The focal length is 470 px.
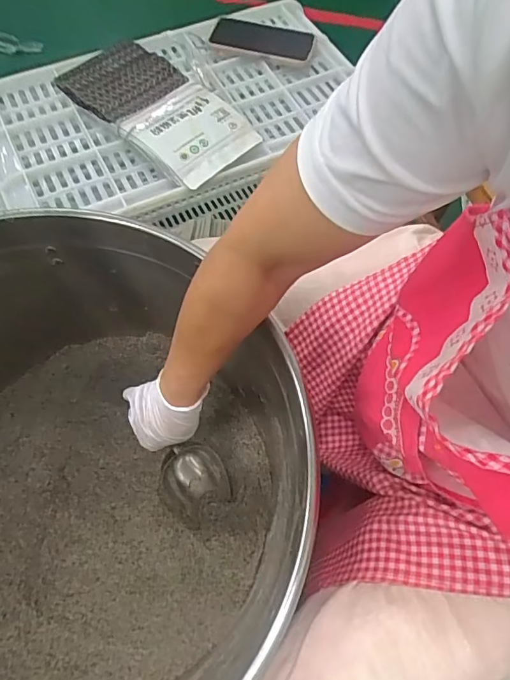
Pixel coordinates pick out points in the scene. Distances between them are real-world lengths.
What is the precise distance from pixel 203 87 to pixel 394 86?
0.549m

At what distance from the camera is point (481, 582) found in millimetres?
386

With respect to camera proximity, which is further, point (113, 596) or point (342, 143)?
point (113, 596)

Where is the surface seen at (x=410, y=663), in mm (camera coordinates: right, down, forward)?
(122, 253, 369)

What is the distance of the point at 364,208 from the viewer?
267 millimetres

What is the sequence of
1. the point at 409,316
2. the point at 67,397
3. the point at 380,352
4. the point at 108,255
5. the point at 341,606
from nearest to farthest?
the point at 409,316
the point at 341,606
the point at 380,352
the point at 108,255
the point at 67,397

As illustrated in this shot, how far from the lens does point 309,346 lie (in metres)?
0.557

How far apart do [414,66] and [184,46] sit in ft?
2.255

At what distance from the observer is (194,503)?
0.691 m

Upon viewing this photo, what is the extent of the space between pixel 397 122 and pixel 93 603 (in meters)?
0.705

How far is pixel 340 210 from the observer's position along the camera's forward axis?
0.898ft

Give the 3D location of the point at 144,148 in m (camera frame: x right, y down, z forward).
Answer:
(-0.148, -0.256, 0.633)

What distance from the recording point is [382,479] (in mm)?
481

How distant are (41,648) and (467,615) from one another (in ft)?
1.727

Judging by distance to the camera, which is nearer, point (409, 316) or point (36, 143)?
point (409, 316)

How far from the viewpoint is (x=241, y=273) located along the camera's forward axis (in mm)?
359

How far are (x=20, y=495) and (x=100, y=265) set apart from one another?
0.368 m

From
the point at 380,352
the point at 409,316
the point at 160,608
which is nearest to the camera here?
the point at 409,316

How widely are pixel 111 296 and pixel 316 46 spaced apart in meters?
0.523

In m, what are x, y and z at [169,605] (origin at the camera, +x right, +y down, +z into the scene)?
(-0.118, 0.366, 0.654)

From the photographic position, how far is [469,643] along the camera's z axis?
1.223 feet

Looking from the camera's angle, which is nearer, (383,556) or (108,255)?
(383,556)

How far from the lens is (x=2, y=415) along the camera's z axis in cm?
74.2
